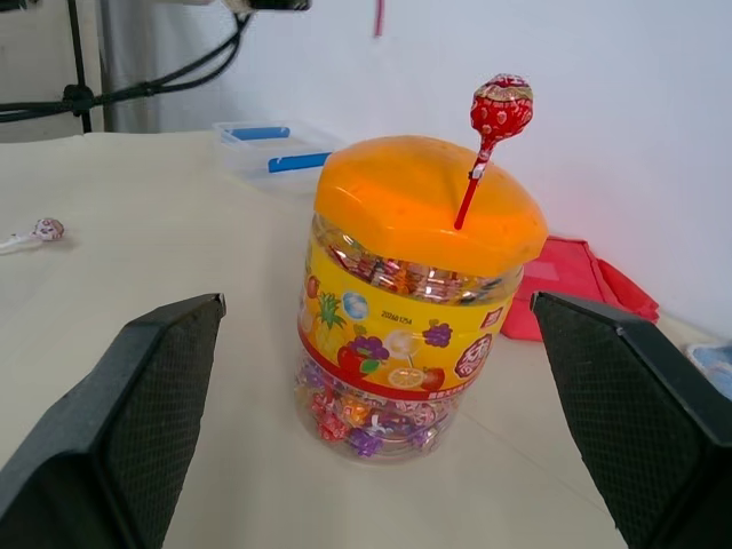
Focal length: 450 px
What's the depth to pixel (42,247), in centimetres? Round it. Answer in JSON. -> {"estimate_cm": 47}
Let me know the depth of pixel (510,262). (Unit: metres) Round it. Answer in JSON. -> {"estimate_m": 0.24}
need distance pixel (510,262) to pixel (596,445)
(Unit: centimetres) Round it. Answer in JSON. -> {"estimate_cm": 17}
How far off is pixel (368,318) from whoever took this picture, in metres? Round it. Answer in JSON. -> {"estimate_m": 0.27}
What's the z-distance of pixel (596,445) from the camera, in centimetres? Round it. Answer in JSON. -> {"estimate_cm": 8}
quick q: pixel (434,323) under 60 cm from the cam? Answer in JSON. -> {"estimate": true}
